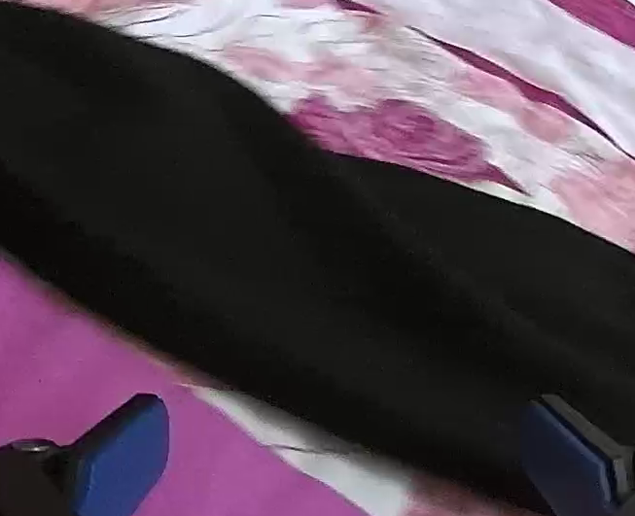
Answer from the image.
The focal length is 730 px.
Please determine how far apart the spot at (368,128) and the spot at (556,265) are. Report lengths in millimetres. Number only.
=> 100
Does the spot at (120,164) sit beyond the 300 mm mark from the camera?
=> no
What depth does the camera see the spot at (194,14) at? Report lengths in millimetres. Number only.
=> 325
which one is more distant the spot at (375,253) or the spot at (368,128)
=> spot at (368,128)
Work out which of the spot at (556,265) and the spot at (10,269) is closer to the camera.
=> spot at (10,269)
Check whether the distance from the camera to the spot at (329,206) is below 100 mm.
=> no
